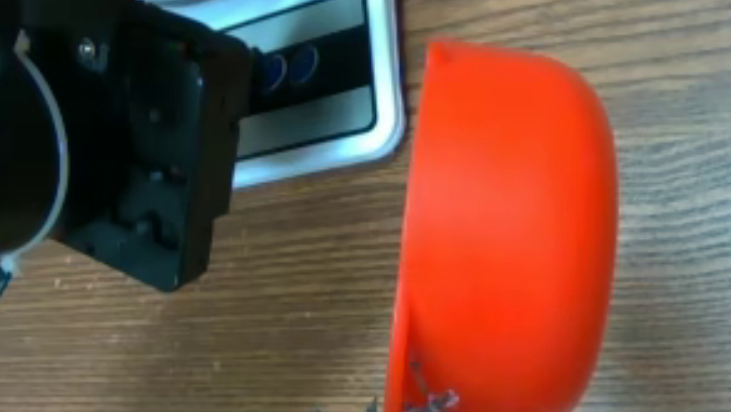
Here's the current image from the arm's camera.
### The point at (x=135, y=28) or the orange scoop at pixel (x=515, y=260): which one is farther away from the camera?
The point at (x=135, y=28) is further away.

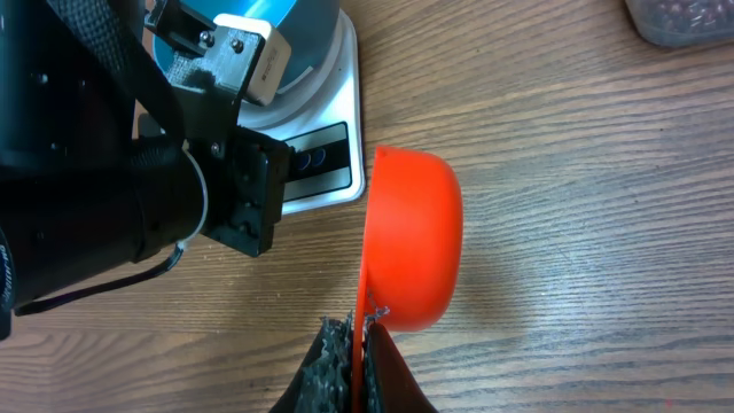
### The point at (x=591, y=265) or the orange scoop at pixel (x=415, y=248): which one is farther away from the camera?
The point at (x=591, y=265) is further away.

